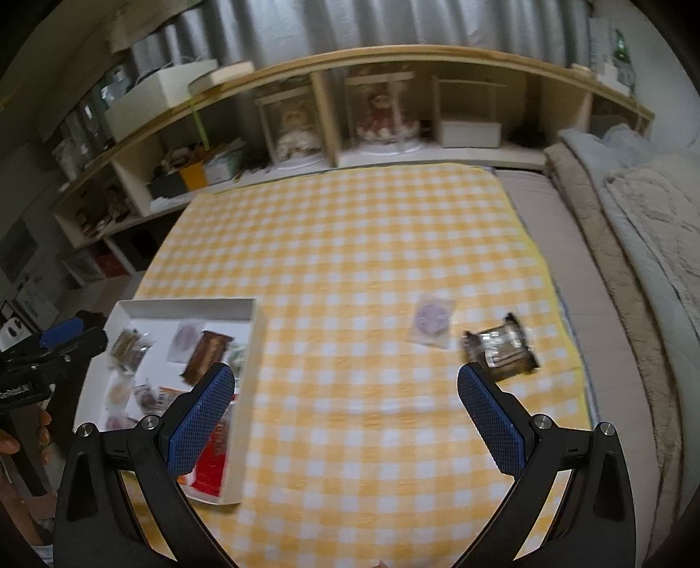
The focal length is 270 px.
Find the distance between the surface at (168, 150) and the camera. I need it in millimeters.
790 millimetres
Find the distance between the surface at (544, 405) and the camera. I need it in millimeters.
232 millimetres
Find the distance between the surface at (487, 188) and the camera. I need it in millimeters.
471 millimetres
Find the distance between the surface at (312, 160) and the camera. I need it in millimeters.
652 millimetres
